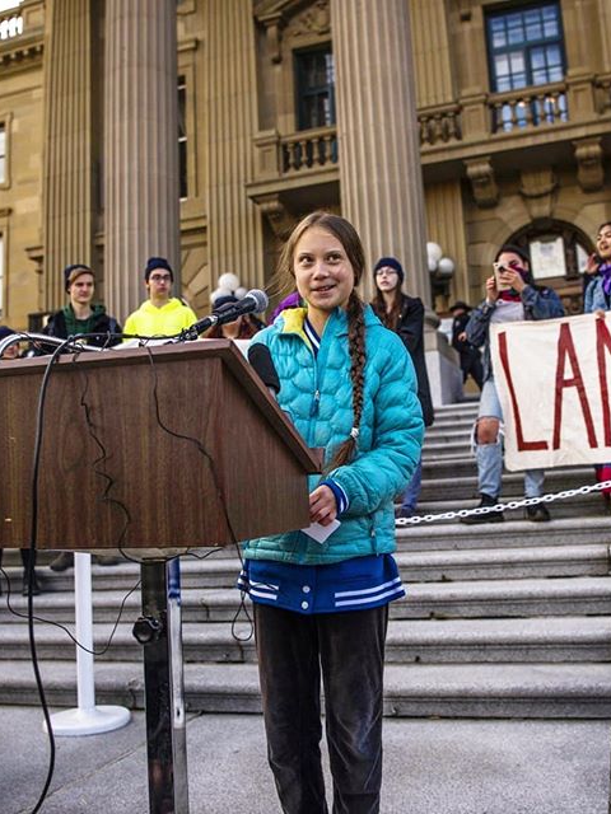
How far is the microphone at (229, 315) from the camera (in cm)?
199.0
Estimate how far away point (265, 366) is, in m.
2.068
